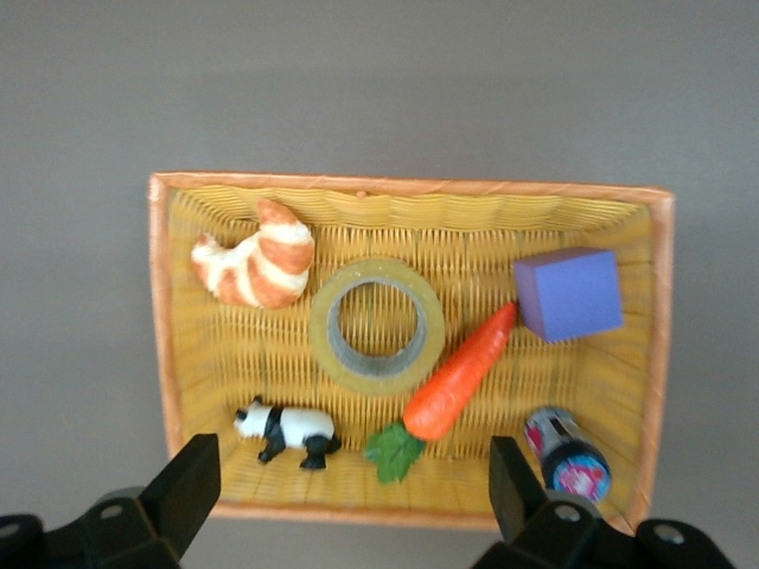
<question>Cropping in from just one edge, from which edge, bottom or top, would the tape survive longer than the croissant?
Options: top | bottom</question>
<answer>top</answer>
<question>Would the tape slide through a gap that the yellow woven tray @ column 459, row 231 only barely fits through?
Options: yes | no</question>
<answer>yes</answer>
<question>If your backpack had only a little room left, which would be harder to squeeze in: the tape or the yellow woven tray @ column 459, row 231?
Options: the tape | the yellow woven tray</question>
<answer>the yellow woven tray</answer>
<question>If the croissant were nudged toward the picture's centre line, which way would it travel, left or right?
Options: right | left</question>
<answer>right</answer>
